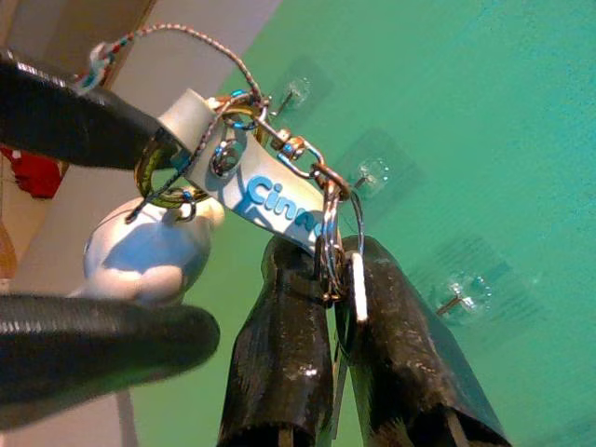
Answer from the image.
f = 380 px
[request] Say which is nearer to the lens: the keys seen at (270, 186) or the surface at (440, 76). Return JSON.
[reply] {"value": "keys seen at (270, 186)"}
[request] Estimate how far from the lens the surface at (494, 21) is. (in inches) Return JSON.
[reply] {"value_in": 8.3}
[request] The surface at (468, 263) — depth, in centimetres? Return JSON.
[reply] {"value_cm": 19.0}
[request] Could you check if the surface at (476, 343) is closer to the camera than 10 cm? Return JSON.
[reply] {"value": false}
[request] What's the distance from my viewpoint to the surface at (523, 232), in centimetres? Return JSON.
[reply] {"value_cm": 17.7}
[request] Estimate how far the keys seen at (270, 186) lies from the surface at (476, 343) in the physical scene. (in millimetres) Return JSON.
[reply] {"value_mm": 149}
